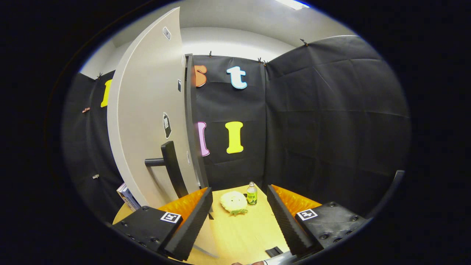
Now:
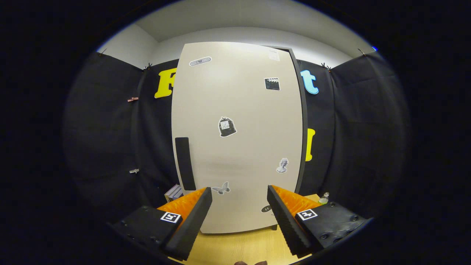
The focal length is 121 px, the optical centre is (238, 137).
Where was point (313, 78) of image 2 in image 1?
[243, 73]
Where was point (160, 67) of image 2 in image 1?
[107, 77]
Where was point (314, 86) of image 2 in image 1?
[243, 81]
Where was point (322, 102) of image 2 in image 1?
[250, 95]
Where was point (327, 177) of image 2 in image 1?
[265, 166]
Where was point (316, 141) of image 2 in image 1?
[245, 133]
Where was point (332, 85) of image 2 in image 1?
[265, 78]
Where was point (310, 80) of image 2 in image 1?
[239, 76]
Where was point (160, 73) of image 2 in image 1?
[106, 83]
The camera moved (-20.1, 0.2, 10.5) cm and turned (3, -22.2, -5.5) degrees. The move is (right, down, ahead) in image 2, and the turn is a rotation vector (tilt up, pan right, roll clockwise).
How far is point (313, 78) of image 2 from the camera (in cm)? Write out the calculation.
Match in image 1: (243, 73)
Lens distortion: too large to triangulate
Estimated depth: about 81.6 cm
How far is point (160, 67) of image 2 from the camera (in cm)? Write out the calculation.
Match in image 1: (107, 77)
Lens distortion: too large to triangulate
Estimated depth: about 67.9 cm
